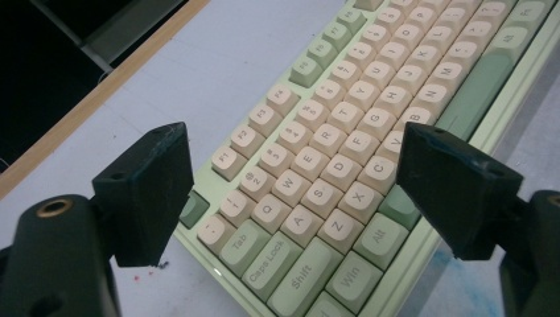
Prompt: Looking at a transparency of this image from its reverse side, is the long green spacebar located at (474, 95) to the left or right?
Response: Left

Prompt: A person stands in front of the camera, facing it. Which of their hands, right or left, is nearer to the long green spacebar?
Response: Left

